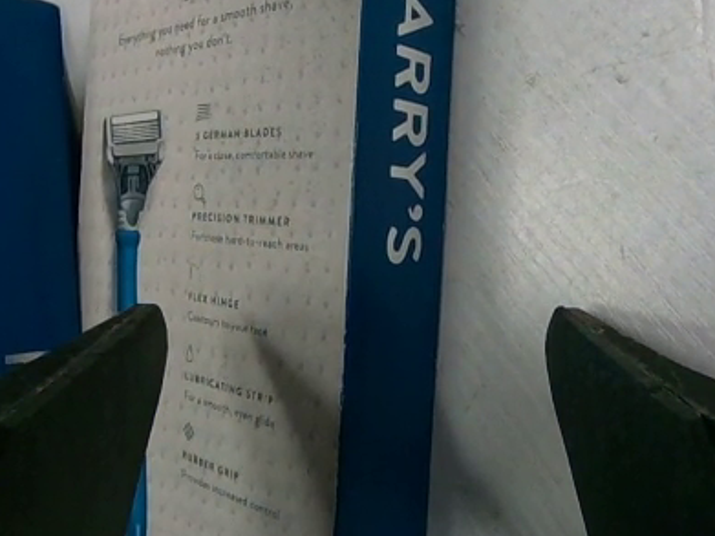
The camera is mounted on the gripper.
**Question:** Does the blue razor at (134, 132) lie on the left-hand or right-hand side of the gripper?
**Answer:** left

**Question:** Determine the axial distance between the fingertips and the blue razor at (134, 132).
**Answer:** 0.063 m

